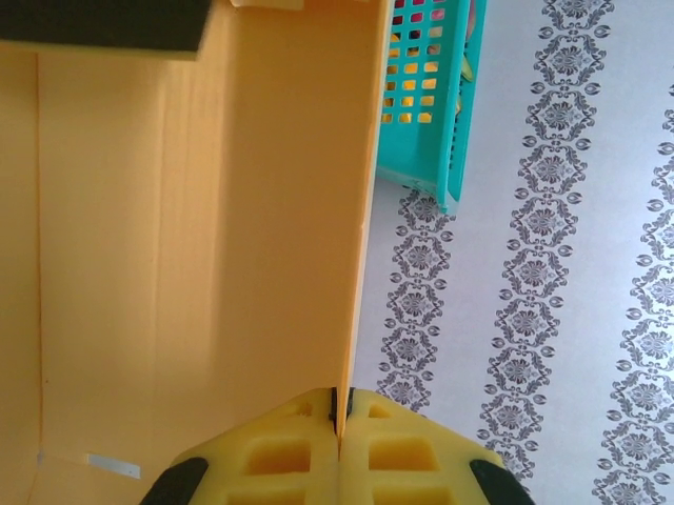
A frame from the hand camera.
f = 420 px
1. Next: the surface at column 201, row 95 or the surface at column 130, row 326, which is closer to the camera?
the surface at column 201, row 95
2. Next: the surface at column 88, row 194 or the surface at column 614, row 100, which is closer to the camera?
the surface at column 88, row 194
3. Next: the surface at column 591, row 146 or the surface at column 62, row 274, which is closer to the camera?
the surface at column 62, row 274
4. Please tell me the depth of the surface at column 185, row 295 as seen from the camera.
15.0 cm
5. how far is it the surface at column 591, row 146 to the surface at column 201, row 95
45.8 cm
